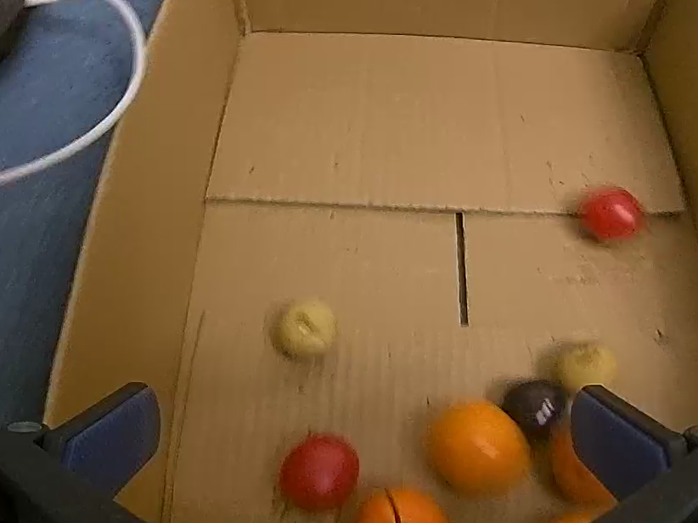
(1) After swapping the small orange fruit @ 478,450 with the tomato @ 318,477, is the tomato @ 318,477 on the right or left side of the small orange fruit @ 478,450, as seen by the camera?
Solution: Right.
(2) If this photo were rotated 90 degrees counterclockwise, would the small orange fruit @ 478,450 be above or below the tomato @ 318,477?
Solution: Above.
